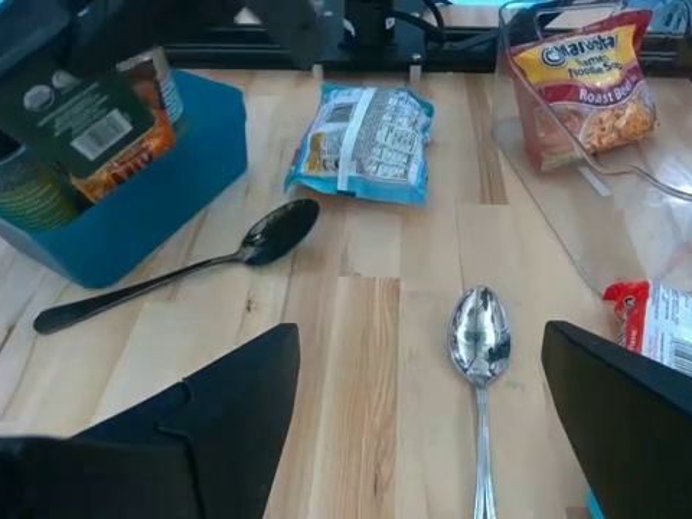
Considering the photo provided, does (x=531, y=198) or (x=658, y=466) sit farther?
(x=531, y=198)

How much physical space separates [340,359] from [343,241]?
0.101m

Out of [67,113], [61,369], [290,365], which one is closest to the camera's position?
[290,365]

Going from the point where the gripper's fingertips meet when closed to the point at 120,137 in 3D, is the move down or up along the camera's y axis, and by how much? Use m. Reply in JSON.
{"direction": "up", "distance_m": 0.087}

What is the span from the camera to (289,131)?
0.459m

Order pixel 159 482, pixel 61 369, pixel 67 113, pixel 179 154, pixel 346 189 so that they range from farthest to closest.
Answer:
pixel 346 189 → pixel 179 154 → pixel 61 369 → pixel 67 113 → pixel 159 482

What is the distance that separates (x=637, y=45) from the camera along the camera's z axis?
40.1 cm

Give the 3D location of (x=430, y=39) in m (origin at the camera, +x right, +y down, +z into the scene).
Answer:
(0.096, -0.249, 0.522)

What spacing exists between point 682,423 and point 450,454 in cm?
20.8

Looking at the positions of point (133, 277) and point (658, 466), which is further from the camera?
point (133, 277)

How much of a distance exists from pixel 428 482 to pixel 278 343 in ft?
0.625

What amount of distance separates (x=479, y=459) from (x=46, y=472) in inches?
9.73

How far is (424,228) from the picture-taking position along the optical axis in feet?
1.195

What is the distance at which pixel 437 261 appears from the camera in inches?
13.42

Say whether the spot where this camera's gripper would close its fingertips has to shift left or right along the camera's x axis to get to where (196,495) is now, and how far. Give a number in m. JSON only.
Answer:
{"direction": "left", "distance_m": 0.039}

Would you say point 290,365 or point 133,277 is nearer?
point 290,365

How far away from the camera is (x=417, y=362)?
28.9 centimetres

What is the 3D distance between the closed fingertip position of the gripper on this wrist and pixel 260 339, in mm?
39

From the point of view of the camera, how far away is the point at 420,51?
1.649 feet

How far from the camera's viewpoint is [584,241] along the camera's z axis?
13.35 inches

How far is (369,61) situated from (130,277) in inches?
12.96

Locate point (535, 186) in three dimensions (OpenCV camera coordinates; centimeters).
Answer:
(16.0, -6.2, 38.2)

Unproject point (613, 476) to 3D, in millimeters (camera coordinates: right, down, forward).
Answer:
(47, 38, 77)

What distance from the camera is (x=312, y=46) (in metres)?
0.202

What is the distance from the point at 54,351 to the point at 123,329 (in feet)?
0.139

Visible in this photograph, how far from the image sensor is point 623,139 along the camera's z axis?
38.9cm

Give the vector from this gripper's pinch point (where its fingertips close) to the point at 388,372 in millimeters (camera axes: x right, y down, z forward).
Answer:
(7, 50, 178)
